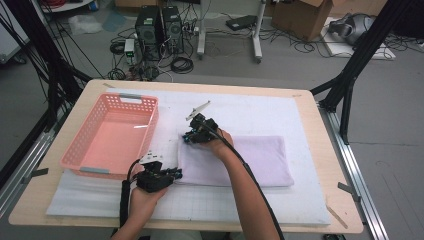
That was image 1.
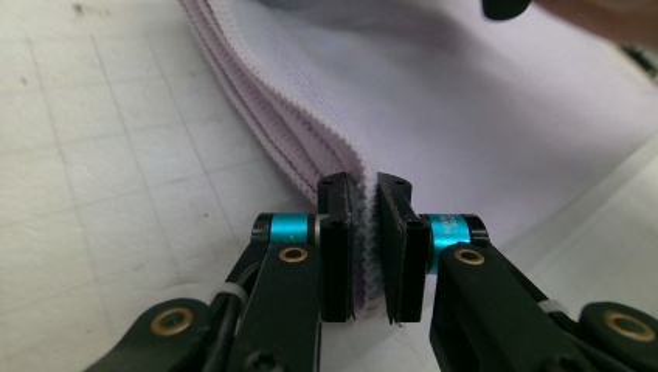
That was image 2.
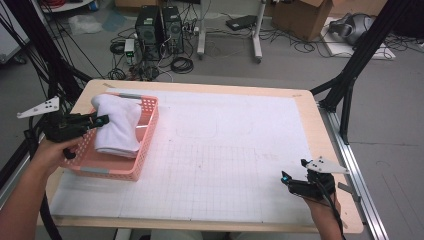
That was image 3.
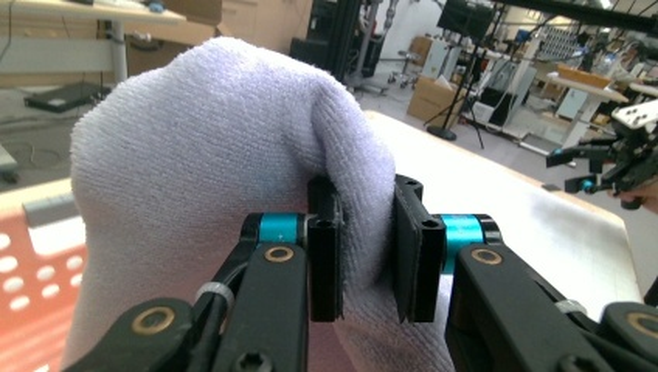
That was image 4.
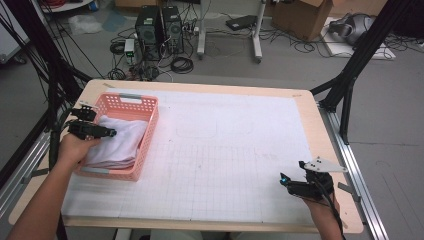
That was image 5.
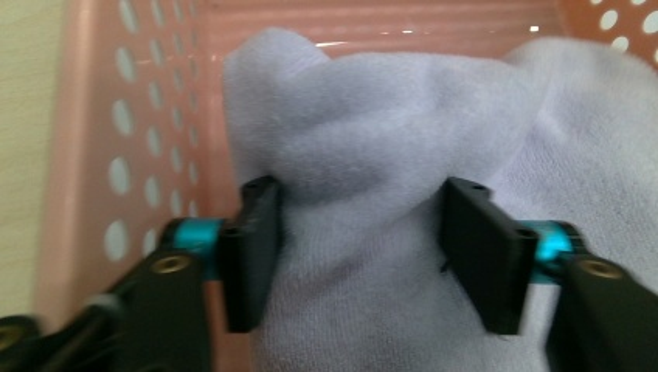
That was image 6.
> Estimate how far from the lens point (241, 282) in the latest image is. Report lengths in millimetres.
73 mm.
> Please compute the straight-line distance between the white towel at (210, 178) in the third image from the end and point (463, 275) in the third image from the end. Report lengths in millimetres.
They're about 71 mm apart.
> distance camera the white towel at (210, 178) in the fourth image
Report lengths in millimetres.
Roughly 98 mm.
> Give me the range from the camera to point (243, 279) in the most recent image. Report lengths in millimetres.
It's 73 mm away.
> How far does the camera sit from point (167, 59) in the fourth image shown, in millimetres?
2084 mm or so.
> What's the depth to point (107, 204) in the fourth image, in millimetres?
Somewhere near 99 mm.
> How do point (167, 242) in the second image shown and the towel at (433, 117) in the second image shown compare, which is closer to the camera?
I'd say point (167, 242) in the second image shown.
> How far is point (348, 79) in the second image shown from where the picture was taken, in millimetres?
Somewhere near 164 mm.
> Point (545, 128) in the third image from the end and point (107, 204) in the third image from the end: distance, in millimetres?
Around 4439 mm, point to point.
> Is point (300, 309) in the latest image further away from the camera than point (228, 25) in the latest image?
no
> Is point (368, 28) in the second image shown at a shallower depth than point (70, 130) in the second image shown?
no
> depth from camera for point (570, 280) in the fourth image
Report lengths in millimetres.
Somewhere near 402 mm.
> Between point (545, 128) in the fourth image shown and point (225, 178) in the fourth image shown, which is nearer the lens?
Going with point (225, 178) in the fourth image shown.
